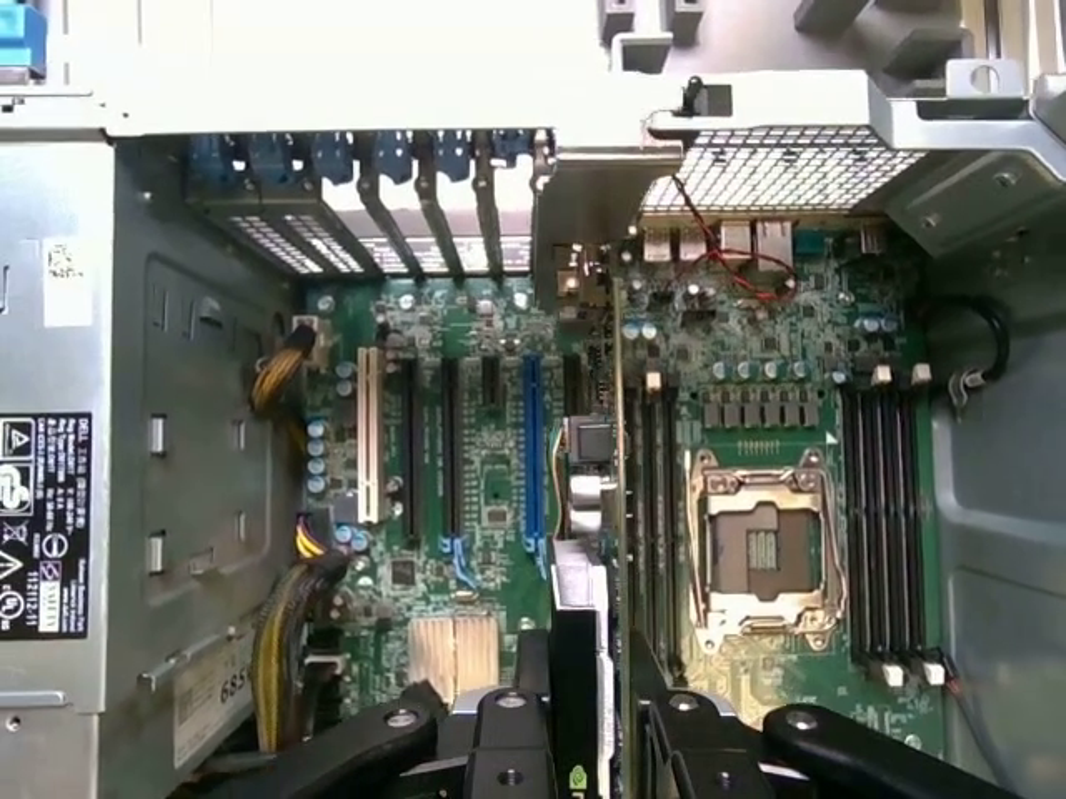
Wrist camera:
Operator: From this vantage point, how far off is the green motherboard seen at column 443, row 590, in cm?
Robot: approximately 33.1 cm
